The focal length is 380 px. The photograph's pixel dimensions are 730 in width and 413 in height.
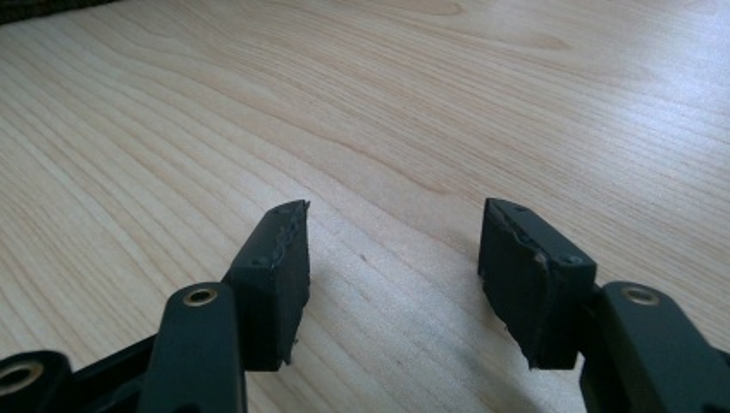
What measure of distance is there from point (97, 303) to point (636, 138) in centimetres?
18.6

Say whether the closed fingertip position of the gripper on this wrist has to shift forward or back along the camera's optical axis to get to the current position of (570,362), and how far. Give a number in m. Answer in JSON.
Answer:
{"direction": "back", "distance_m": 0.043}

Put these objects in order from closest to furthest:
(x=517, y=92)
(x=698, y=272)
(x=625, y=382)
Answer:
(x=625, y=382), (x=698, y=272), (x=517, y=92)

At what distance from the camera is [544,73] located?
0.498 ft

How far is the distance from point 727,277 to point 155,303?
0.164 meters

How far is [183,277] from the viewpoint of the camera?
0.378 feet

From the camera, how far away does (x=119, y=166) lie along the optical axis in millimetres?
141

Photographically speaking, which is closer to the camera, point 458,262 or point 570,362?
point 570,362

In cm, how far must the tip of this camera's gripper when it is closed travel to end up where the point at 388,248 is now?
0.8

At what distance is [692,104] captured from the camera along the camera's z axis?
0.137 metres

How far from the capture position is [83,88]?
16.7cm

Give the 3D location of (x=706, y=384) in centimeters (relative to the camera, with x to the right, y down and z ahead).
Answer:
(4.2, 2.2, 4.6)

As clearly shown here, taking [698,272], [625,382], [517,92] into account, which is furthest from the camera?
[517,92]

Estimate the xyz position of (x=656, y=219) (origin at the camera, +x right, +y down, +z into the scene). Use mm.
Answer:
(90, 4, 114)

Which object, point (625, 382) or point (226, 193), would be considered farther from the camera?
point (226, 193)

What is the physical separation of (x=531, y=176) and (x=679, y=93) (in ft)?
0.237

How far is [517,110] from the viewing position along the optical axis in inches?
5.58

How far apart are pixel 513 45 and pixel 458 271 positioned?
0.109 m

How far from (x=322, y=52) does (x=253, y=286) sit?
0.132 m

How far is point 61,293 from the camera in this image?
11.5 cm

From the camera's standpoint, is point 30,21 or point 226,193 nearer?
point 226,193

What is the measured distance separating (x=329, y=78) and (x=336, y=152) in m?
0.041

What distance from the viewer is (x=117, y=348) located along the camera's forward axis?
4.14 inches

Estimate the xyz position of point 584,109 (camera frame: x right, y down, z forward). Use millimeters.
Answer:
(83, -36, 140)

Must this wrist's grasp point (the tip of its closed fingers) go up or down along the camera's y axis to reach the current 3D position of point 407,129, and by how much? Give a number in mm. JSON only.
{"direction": "up", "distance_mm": 35}

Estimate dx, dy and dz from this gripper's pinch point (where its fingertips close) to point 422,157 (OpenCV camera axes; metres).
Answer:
(0.012, -0.024, 0.021)

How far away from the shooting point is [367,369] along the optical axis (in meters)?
0.098
